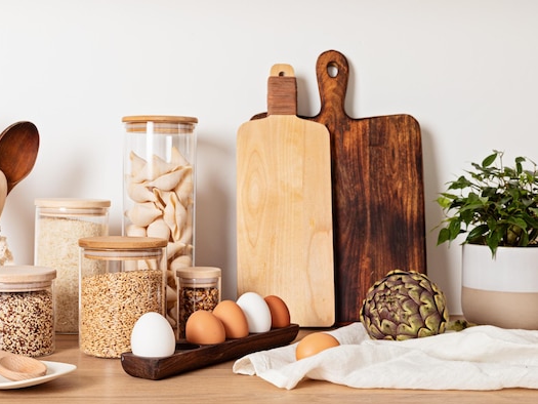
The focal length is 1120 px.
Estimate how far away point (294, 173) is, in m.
1.59
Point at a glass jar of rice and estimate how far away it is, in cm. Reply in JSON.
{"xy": [66, 248], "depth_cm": 149.5}
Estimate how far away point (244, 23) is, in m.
1.64
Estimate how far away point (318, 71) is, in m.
1.63
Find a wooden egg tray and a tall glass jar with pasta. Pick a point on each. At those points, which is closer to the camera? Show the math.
Wooden egg tray: pixel (205, 353), depth ≈ 131.4 cm
Tall glass jar with pasta: pixel (161, 188), depth ≈ 151.1 cm
Compare the depths: 131.4 < 151.1
Closer: wooden egg tray
